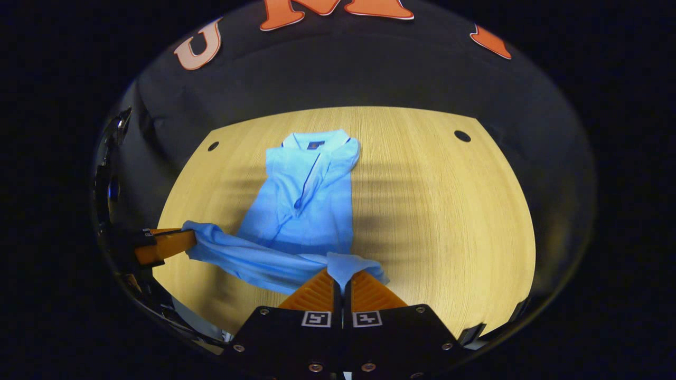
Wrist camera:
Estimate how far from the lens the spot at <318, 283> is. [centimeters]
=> 11.1cm.
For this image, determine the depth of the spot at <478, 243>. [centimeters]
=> 21.2cm.
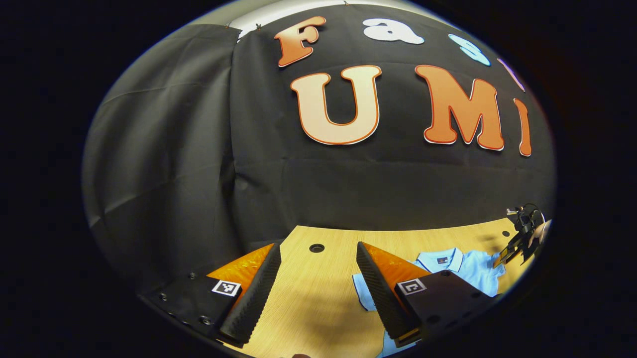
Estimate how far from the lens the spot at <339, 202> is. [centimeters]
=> 60.4cm.
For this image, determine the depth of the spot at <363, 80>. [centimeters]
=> 40.6cm.
